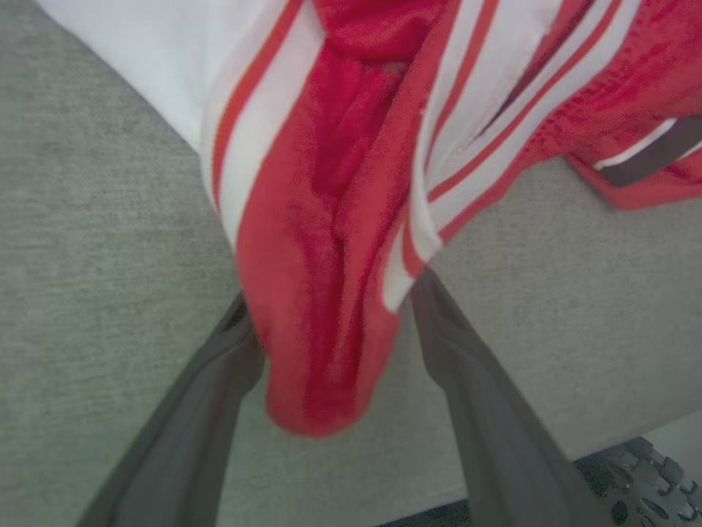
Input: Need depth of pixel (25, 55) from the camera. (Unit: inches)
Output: 3.5 inches.
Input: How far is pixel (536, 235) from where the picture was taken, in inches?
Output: 5.0 inches.
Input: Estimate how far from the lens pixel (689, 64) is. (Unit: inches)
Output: 3.6 inches.
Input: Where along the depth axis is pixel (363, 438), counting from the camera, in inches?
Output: 4.6 inches.
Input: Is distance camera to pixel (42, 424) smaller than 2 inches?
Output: No.
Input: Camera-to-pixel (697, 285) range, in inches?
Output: 5.8 inches.
